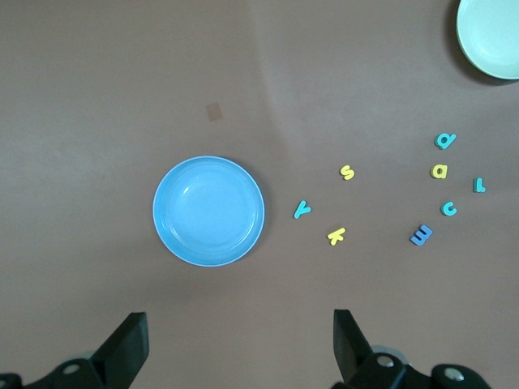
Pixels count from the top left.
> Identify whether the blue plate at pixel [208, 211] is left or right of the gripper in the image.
left
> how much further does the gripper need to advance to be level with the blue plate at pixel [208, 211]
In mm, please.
412
